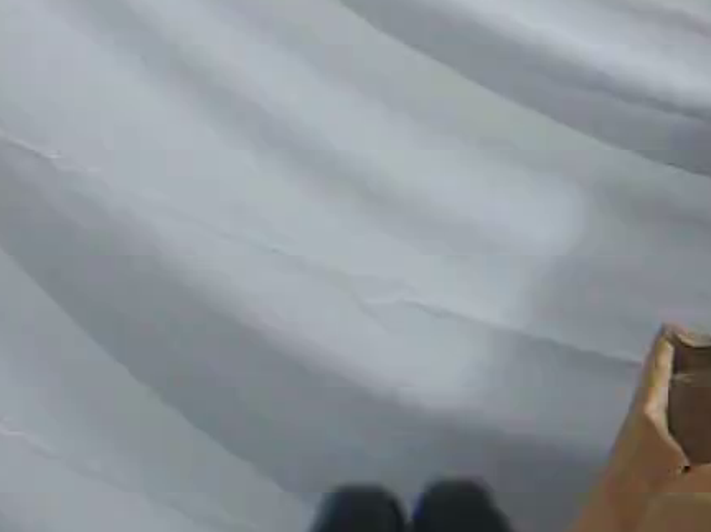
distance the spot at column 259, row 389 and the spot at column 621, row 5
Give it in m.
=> 0.5 metres
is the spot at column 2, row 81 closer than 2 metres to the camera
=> yes
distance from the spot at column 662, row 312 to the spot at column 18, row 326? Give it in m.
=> 0.6 metres
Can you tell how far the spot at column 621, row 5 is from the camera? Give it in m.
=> 1.3 metres
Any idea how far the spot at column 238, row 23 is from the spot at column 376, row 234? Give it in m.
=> 0.2 metres
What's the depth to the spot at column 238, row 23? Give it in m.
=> 1.3 metres
